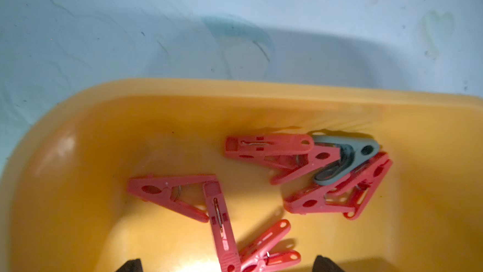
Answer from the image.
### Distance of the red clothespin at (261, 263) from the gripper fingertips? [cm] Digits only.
5.2

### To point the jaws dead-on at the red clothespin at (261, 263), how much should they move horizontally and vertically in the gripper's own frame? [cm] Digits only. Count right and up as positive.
2.5, -3.9

